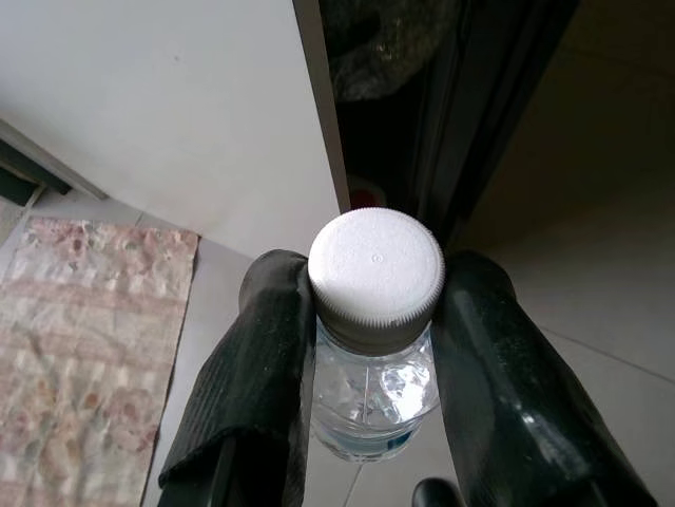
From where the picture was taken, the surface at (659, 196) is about 86 cm away.
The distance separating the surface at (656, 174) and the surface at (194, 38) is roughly 97 cm.
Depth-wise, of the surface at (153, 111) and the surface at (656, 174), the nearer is the surface at (153, 111).
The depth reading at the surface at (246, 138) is 31 cm.
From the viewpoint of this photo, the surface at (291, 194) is 39 cm away.
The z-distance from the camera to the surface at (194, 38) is 22 cm.
